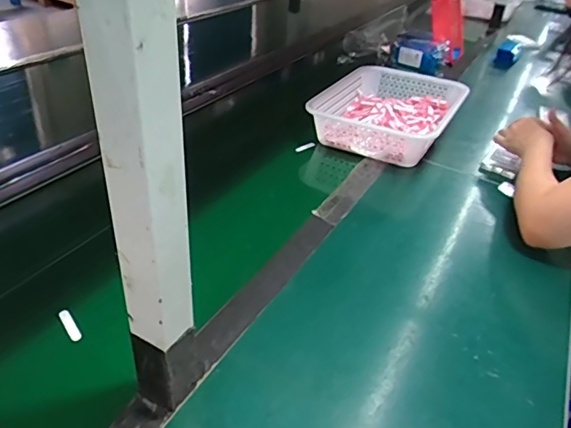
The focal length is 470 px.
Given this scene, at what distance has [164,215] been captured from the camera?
34.5 cm

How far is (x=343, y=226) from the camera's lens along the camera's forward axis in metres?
0.757

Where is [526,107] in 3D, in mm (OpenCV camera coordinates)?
(679, -299, 1334)

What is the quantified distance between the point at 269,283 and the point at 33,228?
406 millimetres

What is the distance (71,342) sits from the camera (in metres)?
0.535

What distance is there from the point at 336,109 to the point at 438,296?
1.766 feet

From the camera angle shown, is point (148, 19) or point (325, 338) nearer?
point (148, 19)

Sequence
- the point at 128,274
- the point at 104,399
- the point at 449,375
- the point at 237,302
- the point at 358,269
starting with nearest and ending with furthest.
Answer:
the point at 128,274, the point at 104,399, the point at 449,375, the point at 237,302, the point at 358,269

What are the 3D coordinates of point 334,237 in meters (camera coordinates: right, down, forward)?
(0.075, 0.036, 0.727)

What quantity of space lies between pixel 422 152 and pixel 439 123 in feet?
0.527

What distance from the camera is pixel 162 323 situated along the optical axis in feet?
1.291

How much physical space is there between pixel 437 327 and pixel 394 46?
45.79 inches

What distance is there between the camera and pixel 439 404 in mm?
512

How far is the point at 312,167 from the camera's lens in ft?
3.303

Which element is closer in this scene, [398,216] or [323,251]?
[323,251]

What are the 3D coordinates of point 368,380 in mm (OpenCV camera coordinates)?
(91, 183, 522)

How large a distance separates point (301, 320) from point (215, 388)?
0.139 meters

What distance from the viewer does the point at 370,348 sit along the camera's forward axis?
1.832 ft

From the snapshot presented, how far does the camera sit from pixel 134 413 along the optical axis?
1.523 ft

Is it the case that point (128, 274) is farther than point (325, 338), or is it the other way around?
point (325, 338)

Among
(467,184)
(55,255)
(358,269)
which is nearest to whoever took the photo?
(358,269)

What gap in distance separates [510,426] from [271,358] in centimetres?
26.0

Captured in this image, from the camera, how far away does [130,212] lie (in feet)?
1.114
